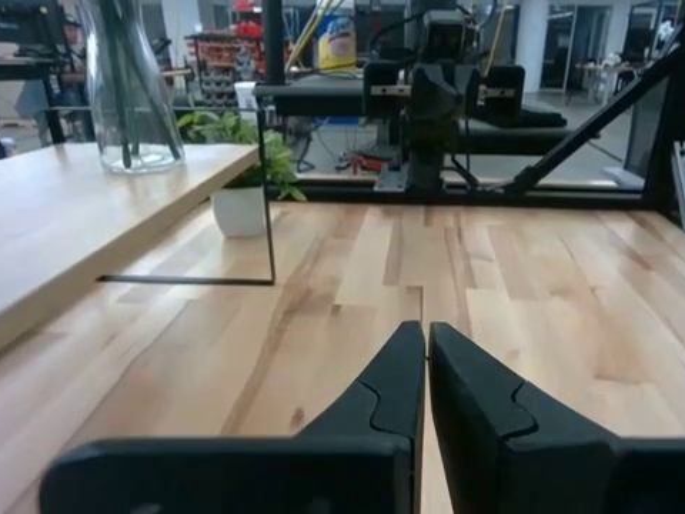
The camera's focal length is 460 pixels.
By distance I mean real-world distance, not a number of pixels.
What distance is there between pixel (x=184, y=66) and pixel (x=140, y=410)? approximately 376.7 centimeters
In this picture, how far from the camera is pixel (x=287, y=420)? approximately 32.2 centimeters
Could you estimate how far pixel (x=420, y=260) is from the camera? approximately 55.3 centimeters
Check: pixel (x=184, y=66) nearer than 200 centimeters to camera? nope
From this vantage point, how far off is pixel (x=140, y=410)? approximately 33.7 centimeters
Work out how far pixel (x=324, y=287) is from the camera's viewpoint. approximately 49.8 centimeters
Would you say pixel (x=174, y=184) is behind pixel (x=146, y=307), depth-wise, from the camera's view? nope
